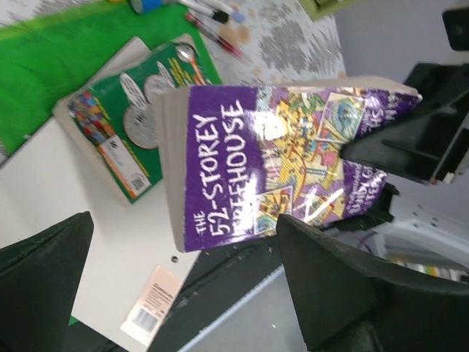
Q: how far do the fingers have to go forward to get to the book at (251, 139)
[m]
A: 0.093 m
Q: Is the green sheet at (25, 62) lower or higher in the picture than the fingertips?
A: higher
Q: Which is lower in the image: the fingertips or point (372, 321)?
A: point (372, 321)
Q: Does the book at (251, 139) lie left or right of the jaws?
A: right
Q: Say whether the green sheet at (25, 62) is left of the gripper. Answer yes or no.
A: yes
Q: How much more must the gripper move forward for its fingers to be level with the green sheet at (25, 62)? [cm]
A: 22.3 cm
